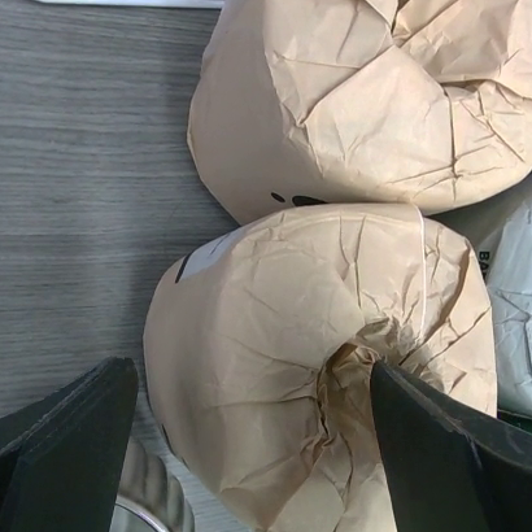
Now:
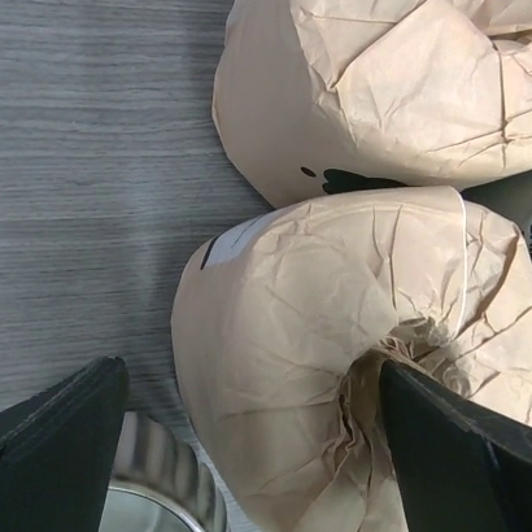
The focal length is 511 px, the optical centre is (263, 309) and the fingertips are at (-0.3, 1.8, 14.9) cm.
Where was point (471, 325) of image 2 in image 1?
[437, 329]
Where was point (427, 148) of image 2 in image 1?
[386, 180]
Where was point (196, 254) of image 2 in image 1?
[170, 270]
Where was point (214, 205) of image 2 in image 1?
[187, 225]
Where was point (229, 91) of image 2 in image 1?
[204, 119]
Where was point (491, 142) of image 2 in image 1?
[442, 176]
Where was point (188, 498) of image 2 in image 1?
[159, 506]
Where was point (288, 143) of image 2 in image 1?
[259, 170]
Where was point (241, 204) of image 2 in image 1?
[213, 225]
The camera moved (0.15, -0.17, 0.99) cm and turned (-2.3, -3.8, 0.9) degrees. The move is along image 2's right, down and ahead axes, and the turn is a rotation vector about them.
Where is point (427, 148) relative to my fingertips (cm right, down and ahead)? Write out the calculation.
In image 1: (386, 180)
Lens distortion: small
With the camera's turn undone = (386, 180) rotated by (2.3, 3.8, -0.9) degrees = (422, 153)
Shift in x = 422 - 427 = -5 px, too small to triangulate
Depth by eye ≈ 13.1 cm
Right of the camera = (x - centre x) × depth / focal length = (427 - 263) × 13.1 / 511 = 4.2 cm
Down from the camera = (y - centre y) × depth / focal length = (148 - 309) × 13.1 / 511 = -4.1 cm
Offset = (right, down, depth) - fingertips = (4.2, -4.1, 13.1) - (-0.3, 1.8, 14.9) = (4.5, -5.9, -1.8) cm
Between the fingers? no
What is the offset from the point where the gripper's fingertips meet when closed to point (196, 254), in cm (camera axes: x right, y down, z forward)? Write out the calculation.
In image 1: (170, 270)
Lens distortion: small
With the camera's turn undone = (170, 270) rotated by (2.3, 3.8, -0.9) degrees = (204, 251)
Shift in x = 204 - 196 = 8 px, too small to triangulate
Depth by eye ≈ 20.8 cm
Right of the camera = (x - centre x) × depth / focal length = (196 - 263) × 20.8 / 511 = -2.7 cm
Down from the camera = (y - centre y) × depth / focal length = (254 - 309) × 20.8 / 511 = -2.2 cm
Offset = (right, down, depth) - fingertips = (-2.7, -2.2, 20.8) - (-0.3, 1.8, 14.9) = (-2.4, -4.0, 5.9) cm
Between the fingers? no
